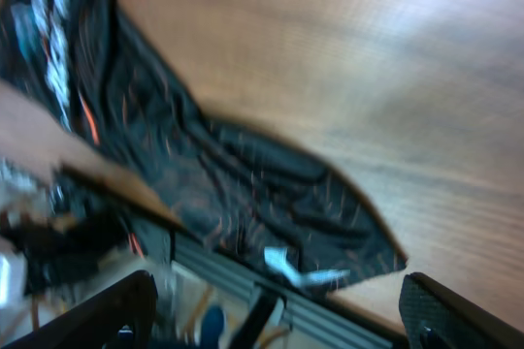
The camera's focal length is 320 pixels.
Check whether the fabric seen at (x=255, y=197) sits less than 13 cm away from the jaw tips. no
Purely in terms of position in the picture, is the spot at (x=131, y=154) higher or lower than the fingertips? higher
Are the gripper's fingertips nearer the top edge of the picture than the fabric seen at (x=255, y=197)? no
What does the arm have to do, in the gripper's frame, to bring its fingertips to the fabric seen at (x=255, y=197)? left by 2.6 cm, down by 10.0 cm, forward by 23.8 cm
